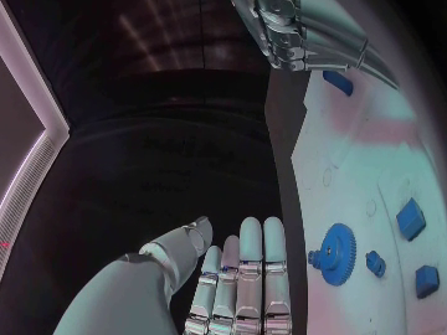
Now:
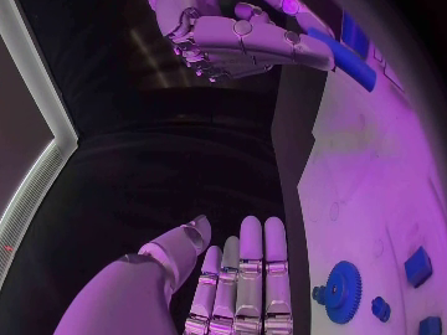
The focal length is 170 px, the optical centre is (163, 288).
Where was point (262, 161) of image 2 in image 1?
[256, 141]
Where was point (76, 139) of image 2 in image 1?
[67, 129]
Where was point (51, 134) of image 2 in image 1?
[42, 126]
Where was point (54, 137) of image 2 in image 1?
[44, 128]
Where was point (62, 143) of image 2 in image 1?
[53, 134]
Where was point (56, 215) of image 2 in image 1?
[51, 206]
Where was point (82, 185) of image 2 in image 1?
[76, 174]
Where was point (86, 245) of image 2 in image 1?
[82, 233]
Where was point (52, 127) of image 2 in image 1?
[43, 118]
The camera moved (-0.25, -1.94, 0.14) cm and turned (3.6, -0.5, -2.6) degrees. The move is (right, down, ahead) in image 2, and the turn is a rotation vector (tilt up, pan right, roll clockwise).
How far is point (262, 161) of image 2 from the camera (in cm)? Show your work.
In image 1: (256, 141)
Lens distortion: too large to triangulate
Depth ~ 87.7 cm
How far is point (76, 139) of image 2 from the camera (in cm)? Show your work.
In image 1: (67, 129)
Lens distortion: too large to triangulate
Depth ~ 132.0 cm
